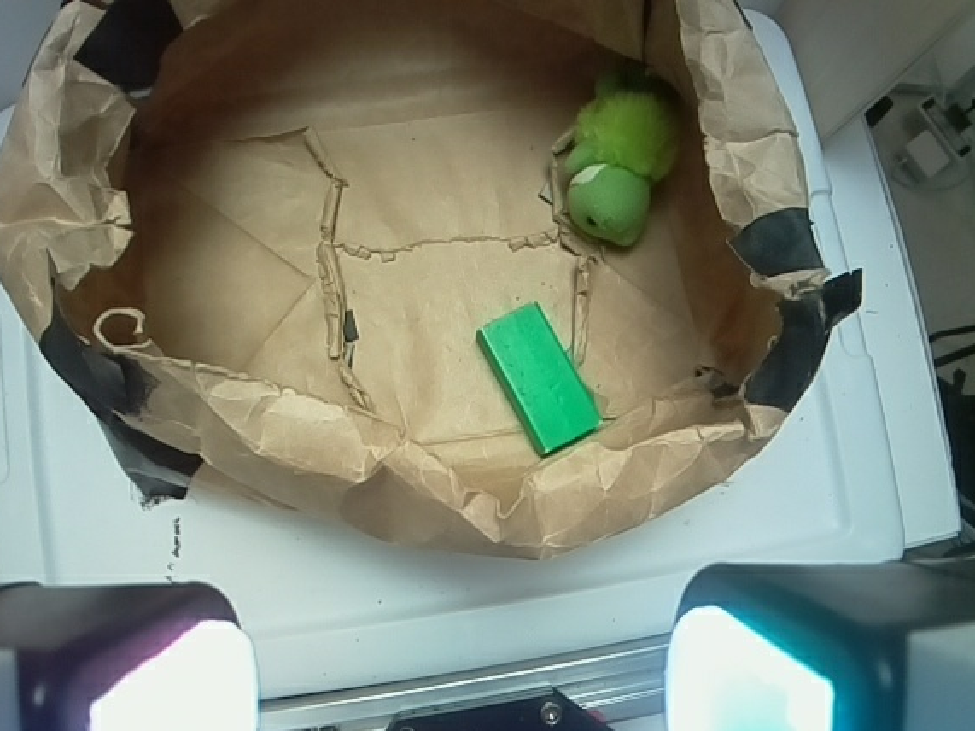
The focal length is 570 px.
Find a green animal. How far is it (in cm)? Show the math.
Location: (627, 128)
Opposite edges: (593, 237), (645, 79)
Span in the image = √((645 − 593)² + (237 − 79)²) = 166 px
Physical span ≈ 6.5 cm
Distance from the camera = focal length × physical span ÷ span in the image = 570 × 6.5 ÷ 166 = 22.3 cm
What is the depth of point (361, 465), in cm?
13.5
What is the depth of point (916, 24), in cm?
18.7
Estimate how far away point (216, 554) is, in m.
0.239
